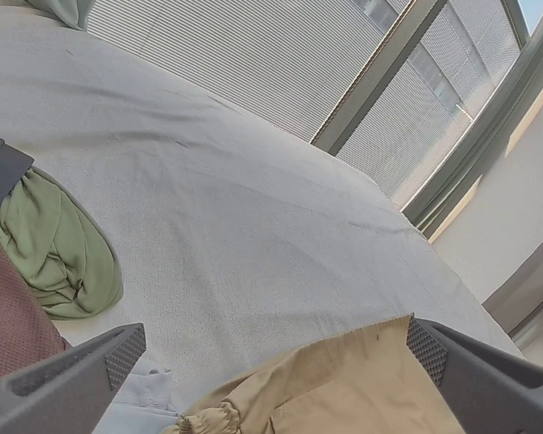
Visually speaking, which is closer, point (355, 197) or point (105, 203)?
point (105, 203)

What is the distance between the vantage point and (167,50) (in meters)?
0.962

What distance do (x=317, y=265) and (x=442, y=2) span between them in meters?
1.528

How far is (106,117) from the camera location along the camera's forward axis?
0.427 metres

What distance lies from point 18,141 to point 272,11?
1124 millimetres

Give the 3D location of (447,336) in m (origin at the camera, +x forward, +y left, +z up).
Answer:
(0.076, -0.054, -0.038)

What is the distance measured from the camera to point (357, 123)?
1.425 meters

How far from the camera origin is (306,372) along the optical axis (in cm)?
25.4

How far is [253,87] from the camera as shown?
1.206 m

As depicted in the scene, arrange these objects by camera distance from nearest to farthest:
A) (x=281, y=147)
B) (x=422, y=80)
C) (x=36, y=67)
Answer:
(x=36, y=67)
(x=281, y=147)
(x=422, y=80)

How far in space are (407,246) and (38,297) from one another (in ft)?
3.348

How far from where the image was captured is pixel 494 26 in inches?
50.74

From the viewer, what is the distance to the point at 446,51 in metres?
1.306

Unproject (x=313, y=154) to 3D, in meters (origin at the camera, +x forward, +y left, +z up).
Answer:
(1.228, -0.189, 0.277)

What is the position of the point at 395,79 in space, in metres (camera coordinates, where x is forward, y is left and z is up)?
(1.334, -0.679, 0.734)

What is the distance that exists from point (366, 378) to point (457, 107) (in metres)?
1.992

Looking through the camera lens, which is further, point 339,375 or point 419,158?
point 419,158

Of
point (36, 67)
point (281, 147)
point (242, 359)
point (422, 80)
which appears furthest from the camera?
point (422, 80)

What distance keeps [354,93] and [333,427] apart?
1.492m

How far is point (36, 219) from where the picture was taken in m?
0.192

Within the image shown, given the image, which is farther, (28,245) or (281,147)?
(281,147)

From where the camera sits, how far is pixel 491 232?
166.0 centimetres

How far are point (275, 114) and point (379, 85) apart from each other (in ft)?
1.856
